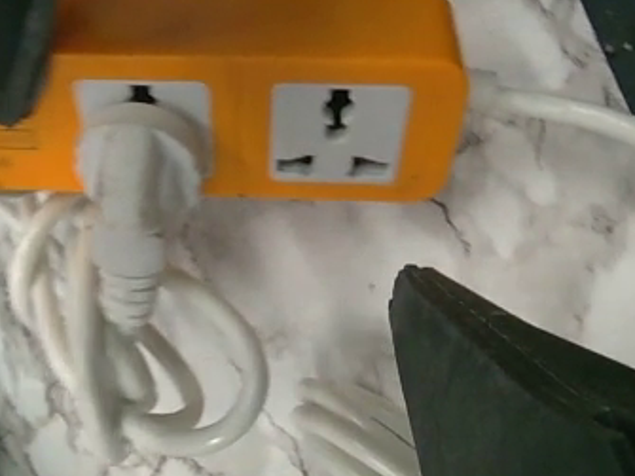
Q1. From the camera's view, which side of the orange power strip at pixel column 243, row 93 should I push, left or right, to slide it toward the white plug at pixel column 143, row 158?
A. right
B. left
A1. A. right

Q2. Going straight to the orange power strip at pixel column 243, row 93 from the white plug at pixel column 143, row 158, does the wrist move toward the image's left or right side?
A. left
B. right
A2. B. right

